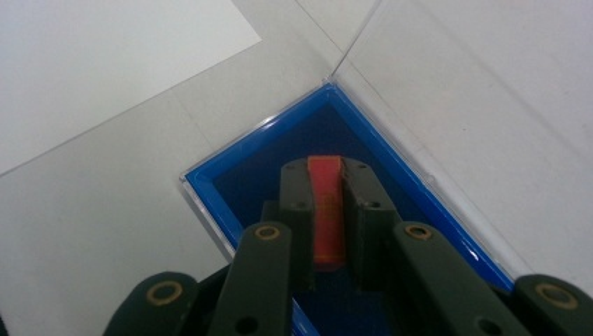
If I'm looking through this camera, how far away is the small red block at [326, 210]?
I'd estimate 0.094 m.
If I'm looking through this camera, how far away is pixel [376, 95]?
I'd estimate 0.168 m.
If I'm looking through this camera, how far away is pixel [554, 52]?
I'd estimate 0.187 m.
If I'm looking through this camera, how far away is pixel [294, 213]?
I'd estimate 0.078 m.
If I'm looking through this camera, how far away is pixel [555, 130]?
I'd estimate 0.170 m.
